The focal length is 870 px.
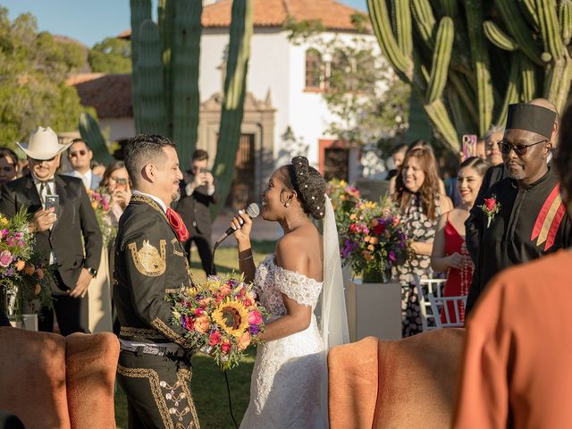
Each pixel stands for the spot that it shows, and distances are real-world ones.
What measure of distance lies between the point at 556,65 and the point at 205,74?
80.7 feet

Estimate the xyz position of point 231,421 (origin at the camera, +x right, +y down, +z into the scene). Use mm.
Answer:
(-432, 1654, 6957)

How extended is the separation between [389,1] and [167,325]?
1197cm

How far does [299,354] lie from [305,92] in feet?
106

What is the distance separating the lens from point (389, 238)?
7.27 meters

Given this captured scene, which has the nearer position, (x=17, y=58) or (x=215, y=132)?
(x=17, y=58)

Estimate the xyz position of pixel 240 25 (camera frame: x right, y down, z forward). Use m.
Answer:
(-0.93, -3.92, 18.03)

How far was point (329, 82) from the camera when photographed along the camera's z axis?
112ft

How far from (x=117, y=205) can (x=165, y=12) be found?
8.32 meters

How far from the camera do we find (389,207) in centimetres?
762

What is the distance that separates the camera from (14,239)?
19.1 ft

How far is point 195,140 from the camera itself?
682 inches

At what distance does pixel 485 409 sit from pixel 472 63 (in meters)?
13.4

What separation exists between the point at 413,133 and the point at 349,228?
9.40 metres

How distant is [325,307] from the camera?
15.9 feet

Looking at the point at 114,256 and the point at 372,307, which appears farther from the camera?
the point at 372,307

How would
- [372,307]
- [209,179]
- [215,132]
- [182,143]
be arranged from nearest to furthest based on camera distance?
[372,307], [209,179], [182,143], [215,132]

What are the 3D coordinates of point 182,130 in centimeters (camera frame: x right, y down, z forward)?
(-202, -163, 1700)

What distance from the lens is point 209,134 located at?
3578 centimetres

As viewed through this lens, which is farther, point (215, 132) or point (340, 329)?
point (215, 132)

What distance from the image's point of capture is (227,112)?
59.9 ft

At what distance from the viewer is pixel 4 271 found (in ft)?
18.8

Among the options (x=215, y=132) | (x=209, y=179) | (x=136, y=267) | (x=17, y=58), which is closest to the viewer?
(x=136, y=267)
